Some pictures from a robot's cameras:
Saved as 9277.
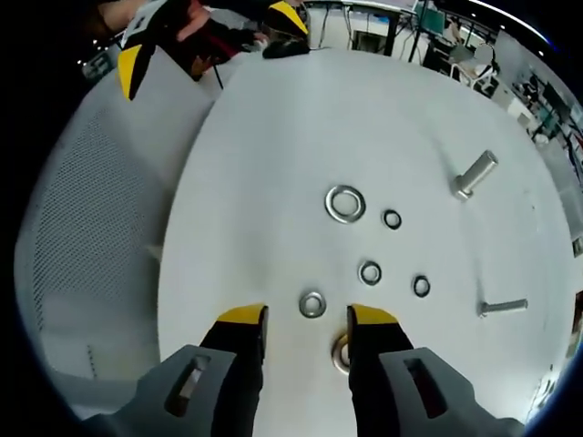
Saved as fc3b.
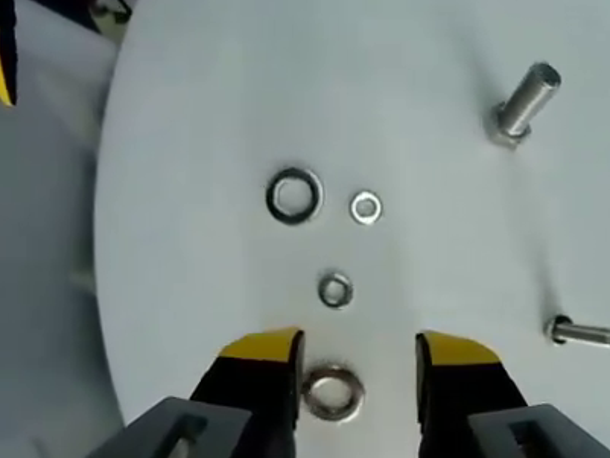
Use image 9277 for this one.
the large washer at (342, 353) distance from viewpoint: 4.3 in
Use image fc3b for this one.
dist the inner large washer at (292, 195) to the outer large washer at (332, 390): 4.6 in
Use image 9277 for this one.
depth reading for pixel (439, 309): 4.6 in
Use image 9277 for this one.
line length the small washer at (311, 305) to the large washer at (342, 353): 1.7 in
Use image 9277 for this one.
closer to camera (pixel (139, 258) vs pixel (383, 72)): pixel (139, 258)
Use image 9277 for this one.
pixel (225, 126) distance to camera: 8.1 in
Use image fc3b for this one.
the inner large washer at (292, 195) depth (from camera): 7.6 in
